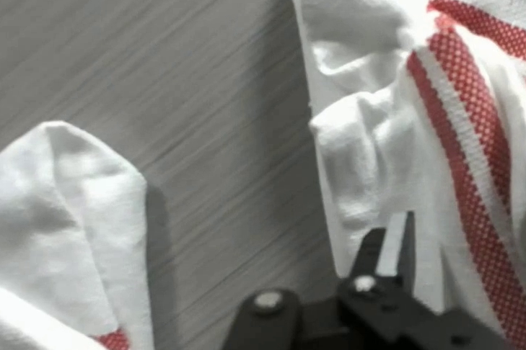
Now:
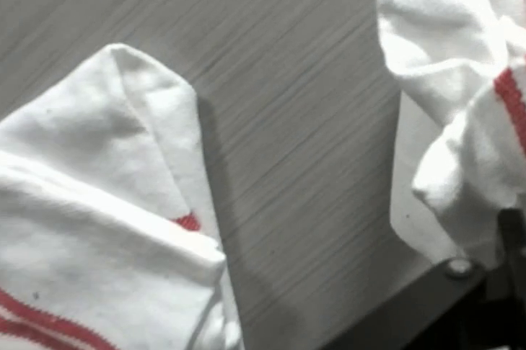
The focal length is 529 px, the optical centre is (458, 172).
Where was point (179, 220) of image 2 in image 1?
[102, 338]
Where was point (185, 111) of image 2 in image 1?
[128, 203]
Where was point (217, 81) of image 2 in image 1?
[173, 169]
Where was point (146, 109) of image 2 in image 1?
[81, 199]
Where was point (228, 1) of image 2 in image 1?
[195, 78]
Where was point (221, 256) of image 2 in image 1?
out of view
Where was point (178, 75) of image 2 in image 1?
[127, 160]
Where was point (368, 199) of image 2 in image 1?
hidden
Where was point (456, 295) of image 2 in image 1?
on the gripper
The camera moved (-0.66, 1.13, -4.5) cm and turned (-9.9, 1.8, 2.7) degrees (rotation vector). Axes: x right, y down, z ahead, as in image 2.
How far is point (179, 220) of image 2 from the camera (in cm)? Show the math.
Same point in image 1: (102, 338)
Lens distortion: small
Corrected for the turn = (102, 338) rotated by (9.9, -1.8, -2.7) degrees = (99, 261)
Disparity in x = 99 - 179 = -80 px
Pixels from centre = 99 - 458 = -359 px
Depth = (focal length * move right - pixels from centre * move ahead) / disparity = (529 * (-0.66) - (-359) * (-4.5)) / (-80) = (-349.14 - 1615.5) / (-80) = -1964.64 / (-80) = 24.6 cm
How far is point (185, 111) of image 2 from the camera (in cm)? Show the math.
Same point in image 1: (128, 203)
Lens distortion: small
Corrected for the turn = (128, 203) rotated by (9.9, -1.8, -2.7) degrees = (103, 127)
Disparity in x = 103 - 185 = -82 px
Pixels from centre = 103 - 458 = -355 px
Depth = (focal length * move right - pixels from centre * move ahead) / disparity = (529 * (-0.66) - (-355) * (-4.5)) / (-82) = (-349.14 - 1597.5) / (-82) = -1946.64 / (-82) = 23.7 cm
